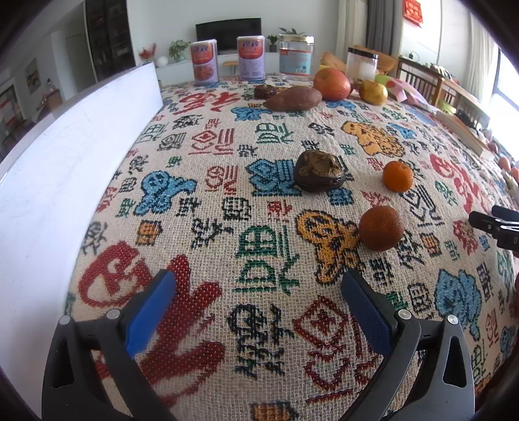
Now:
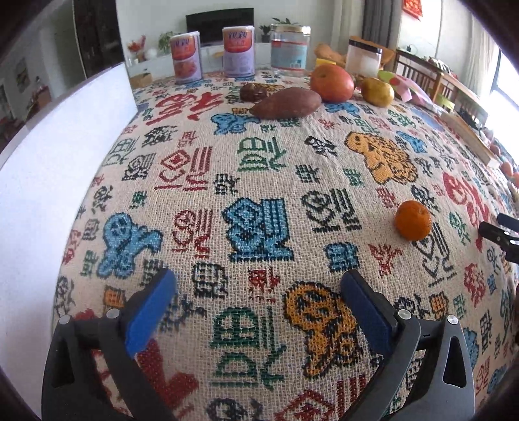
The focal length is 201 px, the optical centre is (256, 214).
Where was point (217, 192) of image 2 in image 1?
[241, 155]
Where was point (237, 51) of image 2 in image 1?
[250, 58]
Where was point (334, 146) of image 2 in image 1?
[332, 130]
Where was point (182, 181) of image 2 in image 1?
[211, 149]
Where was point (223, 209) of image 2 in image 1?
[246, 165]
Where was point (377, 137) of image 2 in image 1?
[369, 125]
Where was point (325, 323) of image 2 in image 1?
[330, 239]
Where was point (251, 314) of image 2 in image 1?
[270, 230]
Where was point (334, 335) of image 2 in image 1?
[338, 249]
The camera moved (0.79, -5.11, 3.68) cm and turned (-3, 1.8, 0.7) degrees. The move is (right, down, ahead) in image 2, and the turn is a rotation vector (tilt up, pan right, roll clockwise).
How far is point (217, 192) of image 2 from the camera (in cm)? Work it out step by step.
In image 1: (241, 155)
Lens distortion: small
Corrected for the turn = (241, 155) rotated by (3, -1.8, -0.7) degrees = (234, 143)
Parallax in y = 143 − 192 = -49 px
Pixels from centre = 143 − 214 = -71 px
Depth = (focal length × move down − pixels from centre × move ahead) ÷ parallax = (201 × (-5.11) − (-71) × 3.68) ÷ (-49) = (-1027.11 − (-261.28)) ÷ (-49) = -765.83 ÷ (-49) = 15.6 cm
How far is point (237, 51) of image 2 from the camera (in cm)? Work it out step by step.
In image 1: (250, 58)
Lens distortion: too large to triangulate
Estimated depth ≈ 29.6 cm
